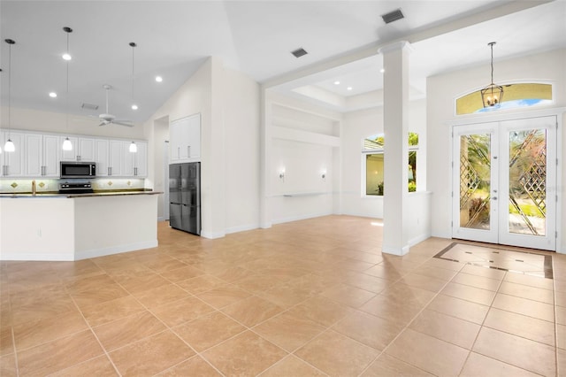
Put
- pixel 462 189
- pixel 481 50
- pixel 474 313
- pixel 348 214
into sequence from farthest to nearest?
1. pixel 348 214
2. pixel 462 189
3. pixel 481 50
4. pixel 474 313

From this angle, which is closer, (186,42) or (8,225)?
(8,225)

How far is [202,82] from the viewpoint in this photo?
634 centimetres

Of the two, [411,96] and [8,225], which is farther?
[411,96]

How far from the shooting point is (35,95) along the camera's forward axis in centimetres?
672

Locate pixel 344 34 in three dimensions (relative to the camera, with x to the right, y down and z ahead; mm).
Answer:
(1060, -2662, 4961)

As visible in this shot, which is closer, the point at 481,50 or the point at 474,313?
the point at 474,313

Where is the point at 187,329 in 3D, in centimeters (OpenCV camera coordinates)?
(-83, 122, 250)

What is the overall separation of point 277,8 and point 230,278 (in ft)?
14.0

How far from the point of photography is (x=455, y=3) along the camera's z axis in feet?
13.1

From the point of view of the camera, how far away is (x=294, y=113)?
29.0ft

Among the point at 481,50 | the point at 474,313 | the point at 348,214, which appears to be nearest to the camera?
the point at 474,313

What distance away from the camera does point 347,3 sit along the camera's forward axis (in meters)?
4.30

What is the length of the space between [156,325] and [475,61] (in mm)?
6804

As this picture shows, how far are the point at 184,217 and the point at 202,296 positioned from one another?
403cm

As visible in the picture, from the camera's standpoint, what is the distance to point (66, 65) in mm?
5836

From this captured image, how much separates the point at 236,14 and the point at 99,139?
18.3 ft

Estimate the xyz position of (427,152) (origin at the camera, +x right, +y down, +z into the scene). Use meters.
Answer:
(3.28, -0.81, 6.52)

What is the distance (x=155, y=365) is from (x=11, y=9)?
565 cm

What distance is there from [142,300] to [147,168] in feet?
21.9

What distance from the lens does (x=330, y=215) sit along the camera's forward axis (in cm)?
1008

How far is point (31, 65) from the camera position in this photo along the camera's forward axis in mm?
5684

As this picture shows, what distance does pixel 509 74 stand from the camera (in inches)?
215
